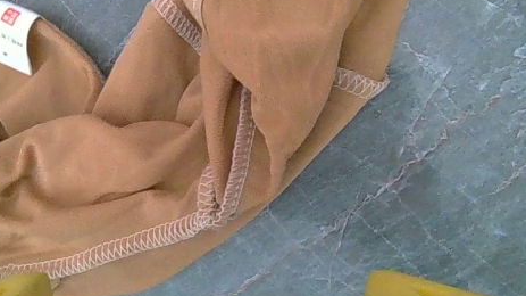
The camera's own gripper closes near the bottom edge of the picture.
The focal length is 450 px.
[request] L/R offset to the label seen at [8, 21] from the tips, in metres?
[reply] My estimate is 0.091 m to the left.
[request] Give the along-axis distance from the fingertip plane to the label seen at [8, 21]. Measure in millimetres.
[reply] Around 135 mm forward.
